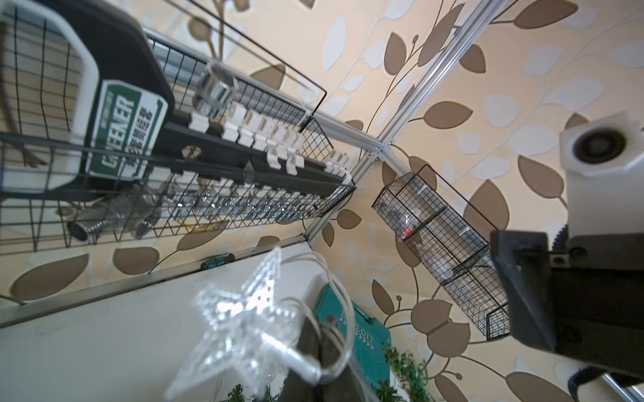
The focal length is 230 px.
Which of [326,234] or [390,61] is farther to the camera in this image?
[326,234]

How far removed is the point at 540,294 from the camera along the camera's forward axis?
0.14 m

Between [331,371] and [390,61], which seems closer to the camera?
[331,371]

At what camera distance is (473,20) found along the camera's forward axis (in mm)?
551

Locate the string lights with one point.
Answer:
[243,324]

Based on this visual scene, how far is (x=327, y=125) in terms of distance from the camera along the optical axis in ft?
1.49

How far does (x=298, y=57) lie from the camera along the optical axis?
1.128 ft

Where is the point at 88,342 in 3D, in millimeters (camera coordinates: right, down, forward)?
(-364, 209, 350)

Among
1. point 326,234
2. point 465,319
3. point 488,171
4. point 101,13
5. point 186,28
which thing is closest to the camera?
point 101,13

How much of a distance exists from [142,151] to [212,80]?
0.07 meters

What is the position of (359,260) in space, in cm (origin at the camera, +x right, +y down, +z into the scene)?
(13.3, 19.9, 79.4)

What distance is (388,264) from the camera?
73.1 centimetres

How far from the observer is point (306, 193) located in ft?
0.99

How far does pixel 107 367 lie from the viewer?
1.126 feet

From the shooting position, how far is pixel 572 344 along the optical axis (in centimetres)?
13.7

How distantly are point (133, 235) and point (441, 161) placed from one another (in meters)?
0.67

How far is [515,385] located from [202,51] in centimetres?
90.0

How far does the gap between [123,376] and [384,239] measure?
0.66 metres
